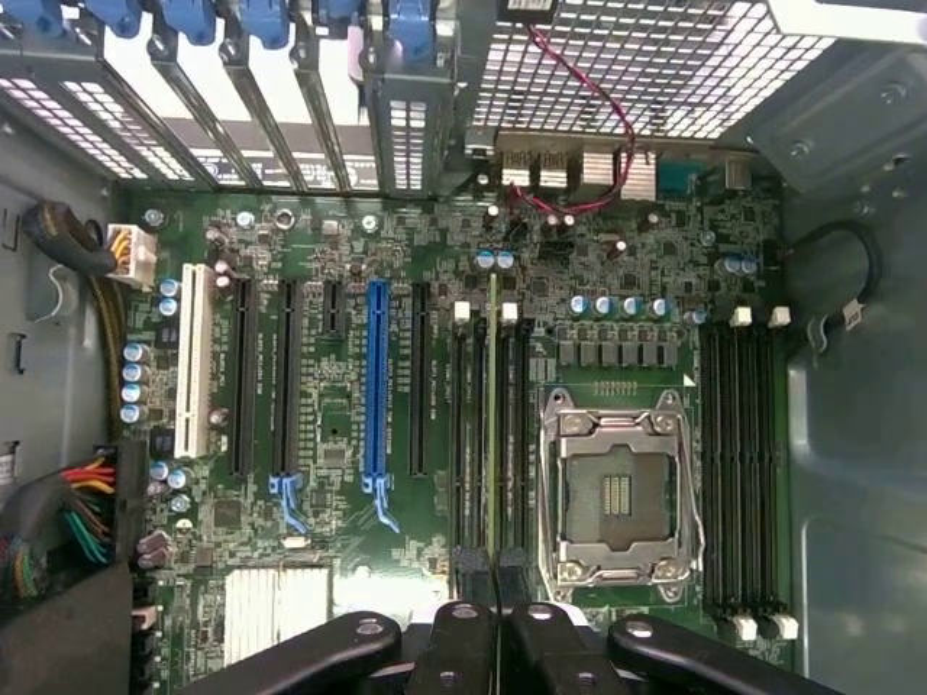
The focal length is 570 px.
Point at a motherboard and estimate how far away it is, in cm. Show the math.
Position in the image: (374, 387)
Edge pixels: (150, 442), (783, 427)
Size in pixels = √((783 − 150)² + (442 − 427)²) = 633 px
Physical size ≈ 30.4 cm
Depth = focal length × physical size / size in pixels = 570 × 30.4 / 633 = 27.4 cm
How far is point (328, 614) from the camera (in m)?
0.26
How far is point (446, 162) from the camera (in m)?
0.27
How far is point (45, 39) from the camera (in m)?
0.16
